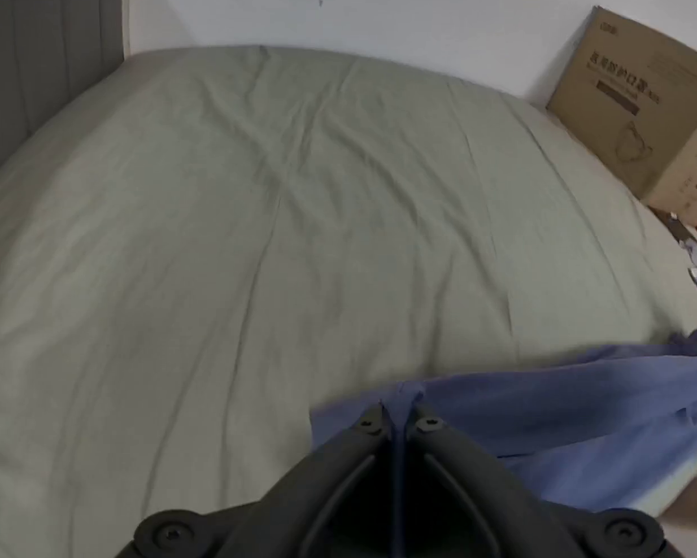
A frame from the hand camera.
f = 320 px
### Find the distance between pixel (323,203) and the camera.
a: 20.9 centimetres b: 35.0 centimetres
b

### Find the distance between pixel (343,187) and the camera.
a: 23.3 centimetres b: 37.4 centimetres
b

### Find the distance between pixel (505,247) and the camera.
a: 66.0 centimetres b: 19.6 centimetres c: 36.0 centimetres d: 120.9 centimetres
c

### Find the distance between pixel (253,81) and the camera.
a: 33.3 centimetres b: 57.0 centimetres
b

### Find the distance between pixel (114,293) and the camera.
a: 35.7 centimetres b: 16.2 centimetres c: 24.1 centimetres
c

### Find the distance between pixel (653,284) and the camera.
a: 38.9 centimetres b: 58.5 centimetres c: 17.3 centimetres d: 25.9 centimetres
a

